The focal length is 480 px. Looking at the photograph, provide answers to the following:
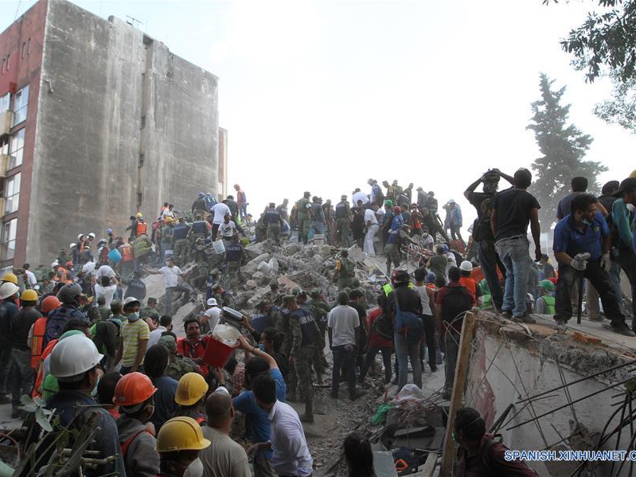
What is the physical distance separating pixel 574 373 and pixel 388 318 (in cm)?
456

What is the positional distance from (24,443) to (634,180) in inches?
214

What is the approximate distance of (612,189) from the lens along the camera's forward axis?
21.2ft

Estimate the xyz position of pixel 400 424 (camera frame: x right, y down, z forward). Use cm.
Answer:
(109, 244, 634)

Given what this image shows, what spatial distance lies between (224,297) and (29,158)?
815 inches

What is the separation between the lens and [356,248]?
52.0ft

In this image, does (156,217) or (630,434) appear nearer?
(630,434)

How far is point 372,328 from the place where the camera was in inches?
338

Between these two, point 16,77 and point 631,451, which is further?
point 16,77

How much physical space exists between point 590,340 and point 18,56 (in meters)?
34.0

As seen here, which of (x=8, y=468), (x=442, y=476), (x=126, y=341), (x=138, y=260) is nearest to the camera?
(x=8, y=468)

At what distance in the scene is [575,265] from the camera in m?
5.07

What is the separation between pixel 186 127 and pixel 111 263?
63.9ft

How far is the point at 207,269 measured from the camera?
587 inches

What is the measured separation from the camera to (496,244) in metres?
5.88

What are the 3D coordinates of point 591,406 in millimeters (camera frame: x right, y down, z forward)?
(2038, 1251, 3620)

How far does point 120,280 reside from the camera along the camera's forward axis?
1737 cm

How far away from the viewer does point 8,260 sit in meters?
26.9

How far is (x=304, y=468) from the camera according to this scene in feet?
12.8

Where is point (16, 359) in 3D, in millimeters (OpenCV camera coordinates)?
(-4251, 1706, 6715)

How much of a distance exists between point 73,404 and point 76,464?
901 mm

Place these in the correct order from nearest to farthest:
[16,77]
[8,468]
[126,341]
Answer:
[8,468] → [126,341] → [16,77]

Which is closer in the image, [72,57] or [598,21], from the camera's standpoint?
[598,21]
